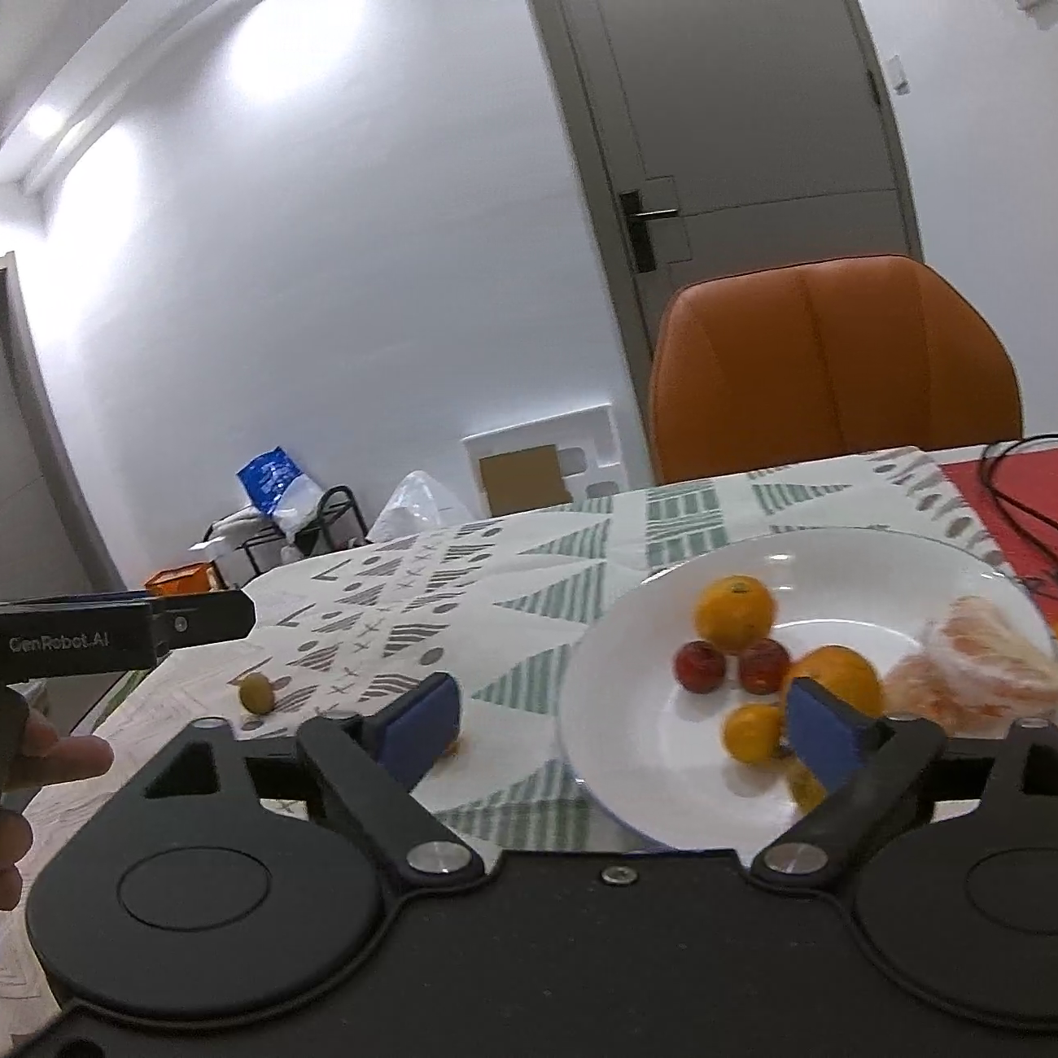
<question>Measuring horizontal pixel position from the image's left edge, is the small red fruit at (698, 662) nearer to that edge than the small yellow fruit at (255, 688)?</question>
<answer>no</answer>
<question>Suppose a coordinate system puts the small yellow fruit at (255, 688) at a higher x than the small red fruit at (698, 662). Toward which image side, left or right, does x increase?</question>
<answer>left</answer>
